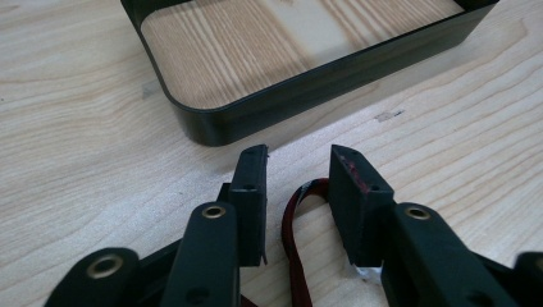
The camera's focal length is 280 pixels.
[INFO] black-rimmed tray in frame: True.
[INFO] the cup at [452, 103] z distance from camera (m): Not in this picture.
